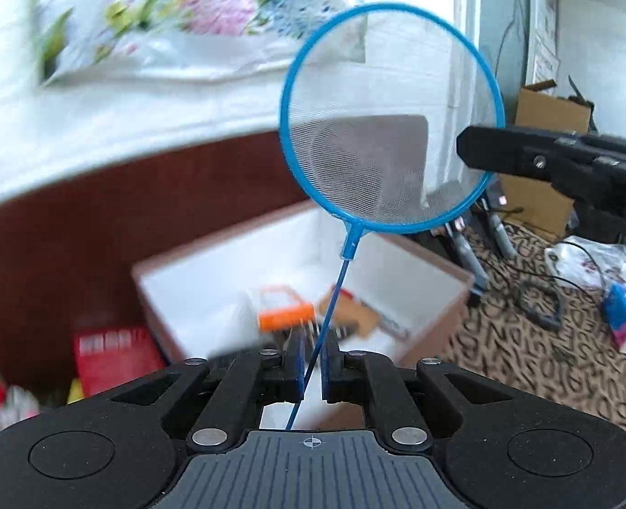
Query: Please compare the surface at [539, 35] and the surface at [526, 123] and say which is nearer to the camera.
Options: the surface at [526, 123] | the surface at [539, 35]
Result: the surface at [526, 123]
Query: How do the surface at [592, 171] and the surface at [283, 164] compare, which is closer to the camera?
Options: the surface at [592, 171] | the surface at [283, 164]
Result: the surface at [592, 171]
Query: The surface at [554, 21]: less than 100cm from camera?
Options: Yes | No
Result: No
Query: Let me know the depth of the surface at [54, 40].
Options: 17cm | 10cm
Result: 17cm
